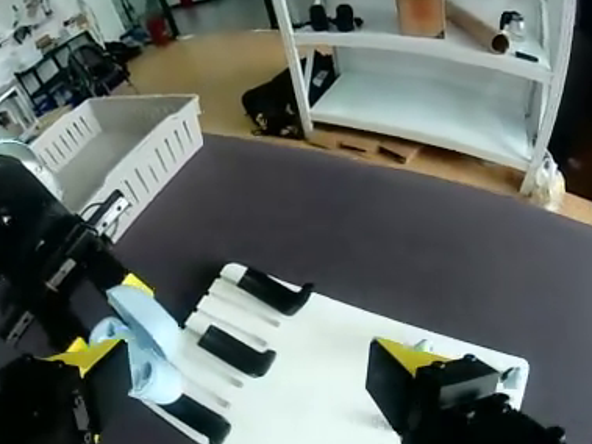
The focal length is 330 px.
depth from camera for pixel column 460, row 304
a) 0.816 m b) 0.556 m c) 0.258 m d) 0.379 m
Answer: c
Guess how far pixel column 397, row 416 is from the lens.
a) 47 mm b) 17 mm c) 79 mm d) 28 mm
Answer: c
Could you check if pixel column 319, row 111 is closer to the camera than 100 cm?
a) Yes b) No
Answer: b
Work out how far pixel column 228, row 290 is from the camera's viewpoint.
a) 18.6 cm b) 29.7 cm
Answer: b
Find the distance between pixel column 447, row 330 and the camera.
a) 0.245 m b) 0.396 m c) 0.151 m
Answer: a
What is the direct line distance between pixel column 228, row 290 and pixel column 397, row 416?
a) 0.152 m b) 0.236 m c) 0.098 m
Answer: b
